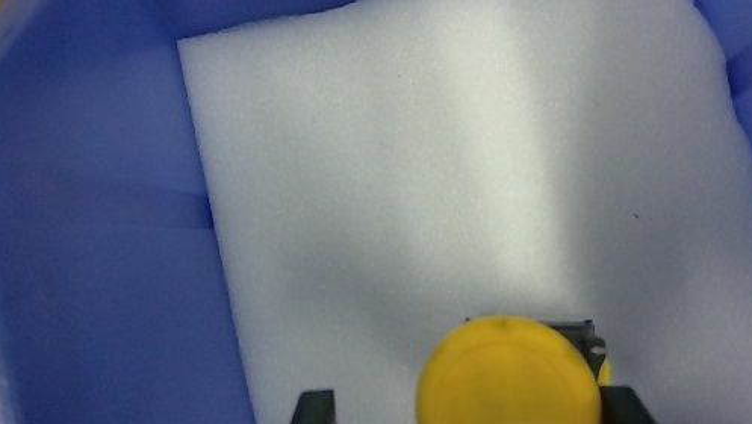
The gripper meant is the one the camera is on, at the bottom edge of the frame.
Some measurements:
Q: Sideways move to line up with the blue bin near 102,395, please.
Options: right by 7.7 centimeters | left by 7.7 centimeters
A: left by 7.7 centimeters
